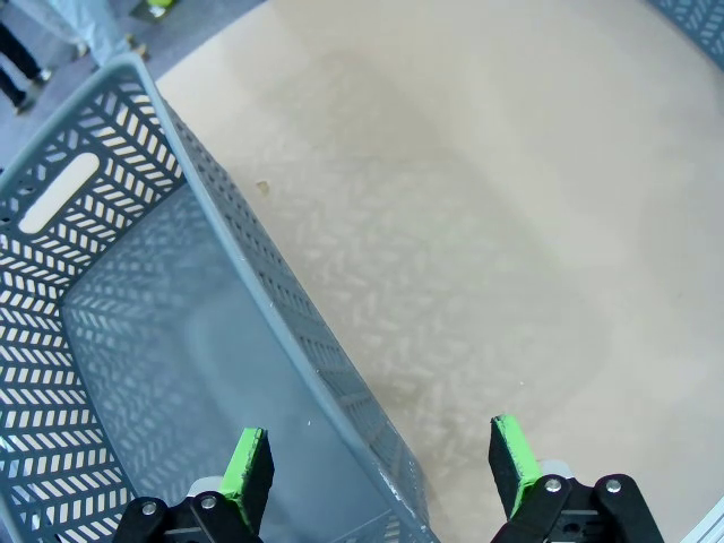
Q: What is the depth value of the tan table at (487, 204)? Reply in plain English.
A: The tan table at (487, 204) has a depth from the camera of 25.8 cm.
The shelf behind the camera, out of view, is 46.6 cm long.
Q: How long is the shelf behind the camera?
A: 46.6 cm
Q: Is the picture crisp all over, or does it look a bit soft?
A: It looks a bit soft and hazy, especially toward the background.
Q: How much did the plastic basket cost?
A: Can't tell from the photo.
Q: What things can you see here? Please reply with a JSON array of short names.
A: ["basket", "table", "gripper fingers", "floor", "person's legs"]
